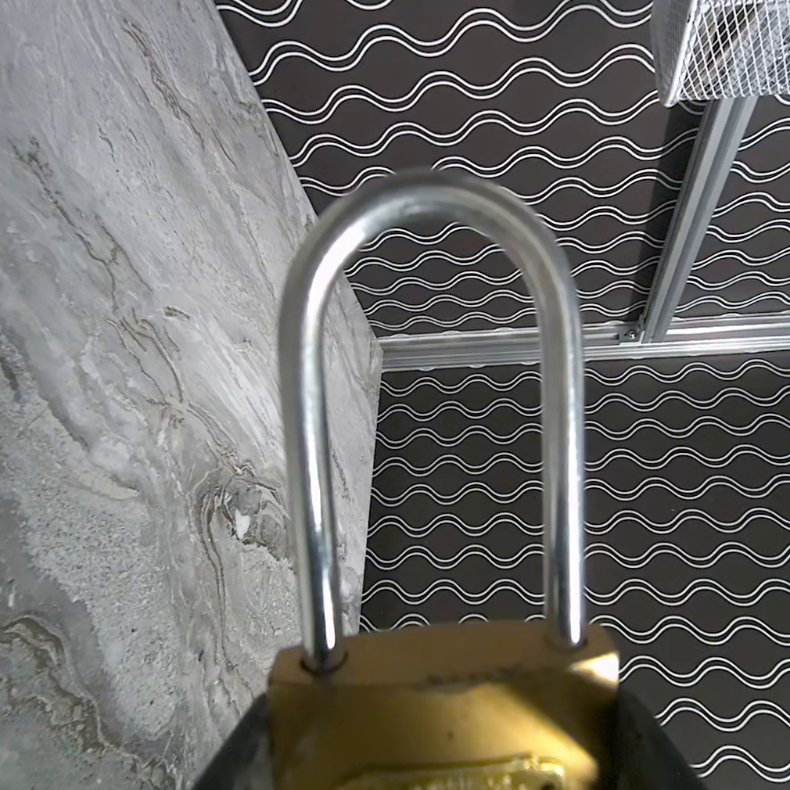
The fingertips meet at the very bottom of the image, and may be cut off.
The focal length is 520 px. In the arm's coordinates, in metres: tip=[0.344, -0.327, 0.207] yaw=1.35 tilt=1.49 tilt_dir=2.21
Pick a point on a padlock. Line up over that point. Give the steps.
Padlock: pixel (448, 743)
Where the gripper would land: (451, 729)
Offset right in the picture ≈ -0.010 m
Offset up in the picture ≈ -0.001 m
Picture right, in the arm's axes = (cos(yaw), sin(yaw)) = (cos(1.35), sin(1.35)) = (0.219, 0.976)
Picture up, in the arm's axes = (-sin(yaw), cos(yaw)) = (-0.976, 0.219)
Move = offset right * picture right + offset up * picture up = -0.010 * (0.219, 0.976) + (-0.001) * (-0.976, 0.219) = (-0.001, -0.010) m
Goal = tip + move = (0.344, -0.327) + (-0.001, -0.010) = (0.343, -0.337) m
Distance to move = sqrt((-0.001)^2 + (-0.010)^2) = 0.010 m
Lined up to begin with (within 0.02 m)? 0.010 < 0.02, so yes
